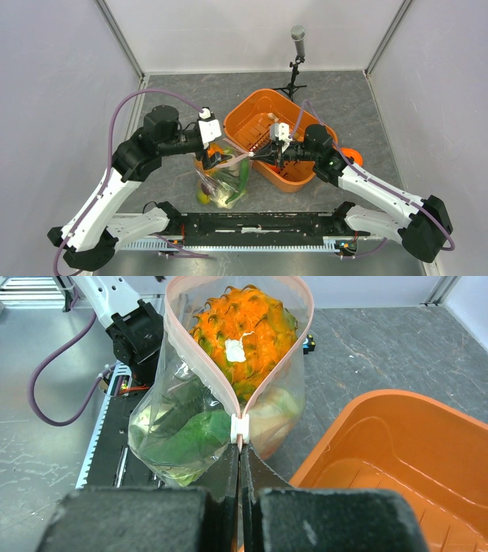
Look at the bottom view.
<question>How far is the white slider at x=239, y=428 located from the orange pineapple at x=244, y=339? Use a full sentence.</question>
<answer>The real-world distance between the white slider at x=239, y=428 and the orange pineapple at x=244, y=339 is approximately 4.3in.</answer>
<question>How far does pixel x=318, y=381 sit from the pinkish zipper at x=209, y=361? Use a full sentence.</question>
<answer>A string stretched from the pinkish zipper at x=209, y=361 to pixel x=318, y=381 would measure 15.9in.</answer>
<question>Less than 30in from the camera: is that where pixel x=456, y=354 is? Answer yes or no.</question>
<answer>Yes</answer>
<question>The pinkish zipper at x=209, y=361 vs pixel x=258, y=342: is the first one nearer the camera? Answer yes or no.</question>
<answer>Yes</answer>
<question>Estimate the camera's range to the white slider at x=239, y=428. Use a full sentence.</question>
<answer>The z-distance from the camera to the white slider at x=239, y=428 is 4.9in.</answer>
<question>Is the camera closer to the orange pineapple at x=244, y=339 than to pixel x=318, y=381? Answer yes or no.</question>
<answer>Yes</answer>
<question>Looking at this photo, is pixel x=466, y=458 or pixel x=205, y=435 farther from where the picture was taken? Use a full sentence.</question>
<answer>Between pixel x=466, y=458 and pixel x=205, y=435, the more distant from the lens is pixel x=466, y=458.</answer>
